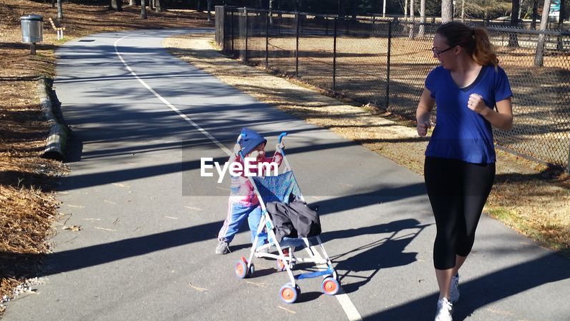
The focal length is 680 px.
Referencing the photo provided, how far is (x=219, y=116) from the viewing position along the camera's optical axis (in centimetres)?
1295

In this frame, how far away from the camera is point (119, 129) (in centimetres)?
1161

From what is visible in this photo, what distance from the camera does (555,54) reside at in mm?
12976

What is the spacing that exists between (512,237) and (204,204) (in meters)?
3.19

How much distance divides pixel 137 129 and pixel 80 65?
11.9m

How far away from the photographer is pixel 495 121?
13.5 feet

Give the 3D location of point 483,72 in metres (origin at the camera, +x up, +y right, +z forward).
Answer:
(0.56, 1.26, 4.25)

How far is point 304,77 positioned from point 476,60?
16271mm

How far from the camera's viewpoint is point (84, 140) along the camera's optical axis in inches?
419

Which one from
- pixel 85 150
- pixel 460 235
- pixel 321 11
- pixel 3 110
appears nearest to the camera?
pixel 460 235

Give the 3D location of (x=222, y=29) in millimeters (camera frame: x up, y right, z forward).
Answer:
(5997, -2873, 31579)

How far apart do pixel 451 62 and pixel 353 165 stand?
16.6 ft

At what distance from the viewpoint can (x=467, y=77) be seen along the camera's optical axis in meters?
4.29

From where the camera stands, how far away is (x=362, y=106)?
1506 centimetres

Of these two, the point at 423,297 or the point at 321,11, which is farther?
the point at 321,11

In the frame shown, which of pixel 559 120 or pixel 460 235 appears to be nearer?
pixel 460 235

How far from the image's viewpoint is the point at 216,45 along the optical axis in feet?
109

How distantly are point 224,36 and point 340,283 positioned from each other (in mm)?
26011

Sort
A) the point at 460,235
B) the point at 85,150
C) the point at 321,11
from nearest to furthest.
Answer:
the point at 460,235
the point at 85,150
the point at 321,11

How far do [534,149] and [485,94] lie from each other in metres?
6.52

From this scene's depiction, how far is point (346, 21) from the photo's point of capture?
17679 mm

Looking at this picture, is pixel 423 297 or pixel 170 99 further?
pixel 170 99

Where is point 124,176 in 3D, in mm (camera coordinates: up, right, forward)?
(-199, -1953, 8455)
